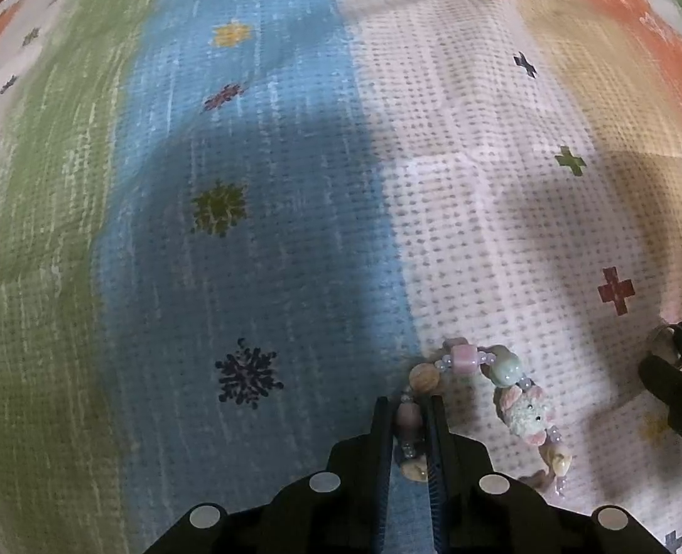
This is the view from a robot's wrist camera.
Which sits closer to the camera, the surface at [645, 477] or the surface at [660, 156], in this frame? I'd say the surface at [645, 477].
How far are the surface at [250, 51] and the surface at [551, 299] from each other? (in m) 0.174m or so.
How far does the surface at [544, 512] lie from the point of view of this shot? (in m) The surface at [544, 512] sits about 0.055m away.
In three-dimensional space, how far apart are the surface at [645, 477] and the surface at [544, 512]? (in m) I'd say 0.092m.
